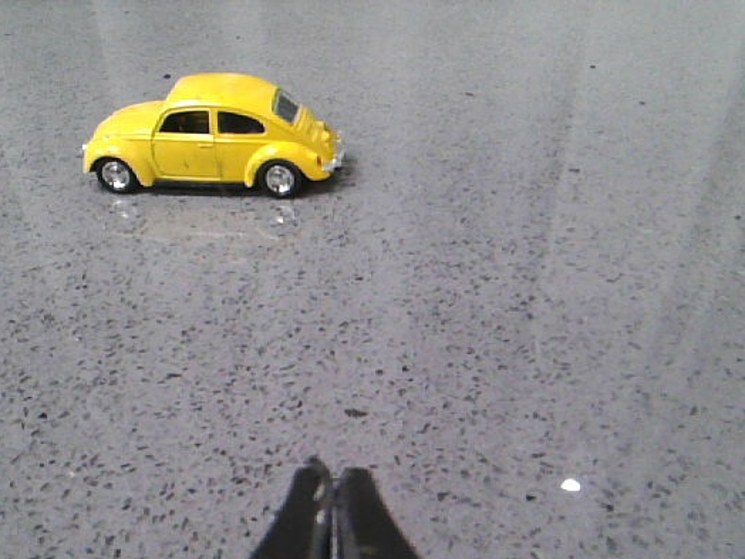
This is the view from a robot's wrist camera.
Q: Tell me whether the yellow beetle is above or below the gripper axis in the wrist view, and how far.
Options: 4.7 centimetres down | 4.7 centimetres up
A: 4.7 centimetres up
Q: Side of the yellow beetle with respect to the end effector: left or right?
Options: left | right
A: left
Q: In the direction the gripper is pointing, how far off is the yellow beetle?
Options: 6.0 centimetres | 19.6 centimetres | 10.8 centimetres
A: 19.6 centimetres
